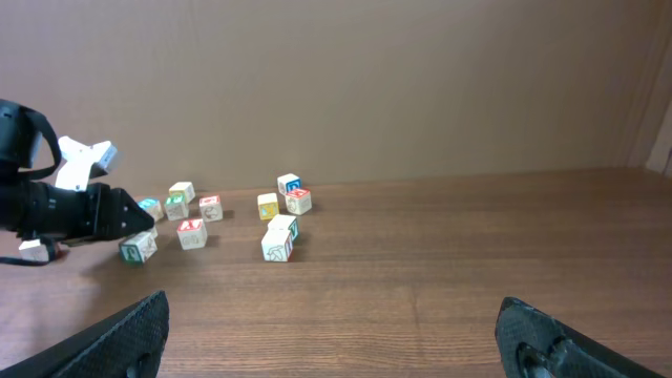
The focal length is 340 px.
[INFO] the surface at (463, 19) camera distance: 51.5 cm.
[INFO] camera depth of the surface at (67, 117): 59.6 cm.
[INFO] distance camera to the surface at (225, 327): 33.7 cm.
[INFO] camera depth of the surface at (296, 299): 36.5 cm.
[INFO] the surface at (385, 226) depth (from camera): 48.5 cm.
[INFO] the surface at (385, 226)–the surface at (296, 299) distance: 17.8 cm.
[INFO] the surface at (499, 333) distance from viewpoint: 9.4 cm.
